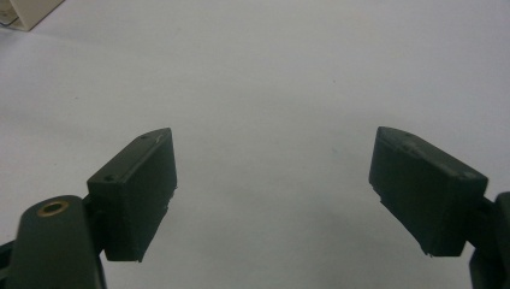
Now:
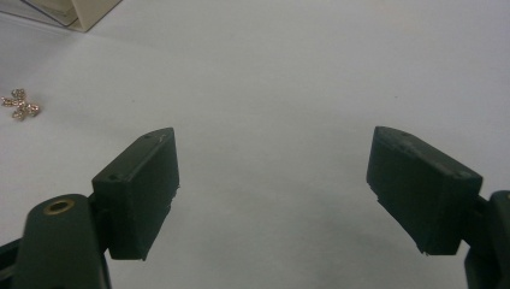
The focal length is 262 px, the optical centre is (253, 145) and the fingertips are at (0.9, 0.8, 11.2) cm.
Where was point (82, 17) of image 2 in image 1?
[23, 16]
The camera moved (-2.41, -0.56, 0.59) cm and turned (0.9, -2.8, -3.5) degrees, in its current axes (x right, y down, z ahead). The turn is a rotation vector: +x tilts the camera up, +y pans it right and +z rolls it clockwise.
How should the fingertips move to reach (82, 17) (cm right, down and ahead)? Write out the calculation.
Match in image 1: (23, 16)
Lens distortion: small
Without the rotation = (23, 16) rotated by (-0.9, 2.8, 3.5) degrees = (54, 13)
Parallax in x = 54 - 82 = -28 px
Pixels from centre = 54 - 253 = -199 px
Depth = (focal length * move right - pixels from centre * move ahead) / parallax = (262 * (-2.41) - (-199) * 0.59) / (-28) = (-631.42 - (-117.41)) / (-28) = -514.01 / (-28) = 18.4 cm
Right of the camera: about -12.2 cm
Down from the camera: about -9.1 cm
Offset = (right, down, depth) - fingertips = (-12.2, -9.1, 18.4) - (0.9, 0.8, 11.2) = (-13.1, -9.9, 7.2) cm
Between the fingers? no
